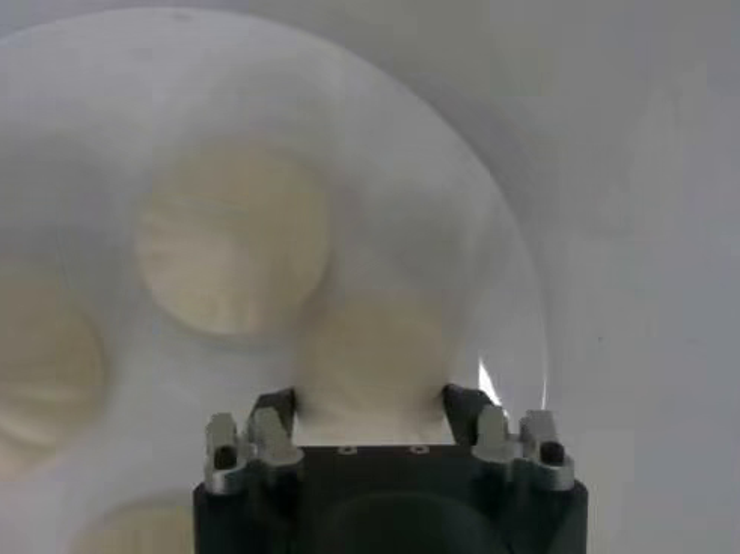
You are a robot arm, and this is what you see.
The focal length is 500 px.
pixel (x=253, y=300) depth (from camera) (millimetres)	214
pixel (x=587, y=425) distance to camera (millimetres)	283
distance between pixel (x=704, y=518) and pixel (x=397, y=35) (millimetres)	341
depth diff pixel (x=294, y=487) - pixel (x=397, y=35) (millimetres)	-99
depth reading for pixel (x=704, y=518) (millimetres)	315
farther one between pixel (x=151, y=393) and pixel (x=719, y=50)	pixel (x=719, y=50)
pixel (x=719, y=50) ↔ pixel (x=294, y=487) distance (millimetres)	339
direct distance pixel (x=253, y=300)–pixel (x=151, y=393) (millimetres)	60
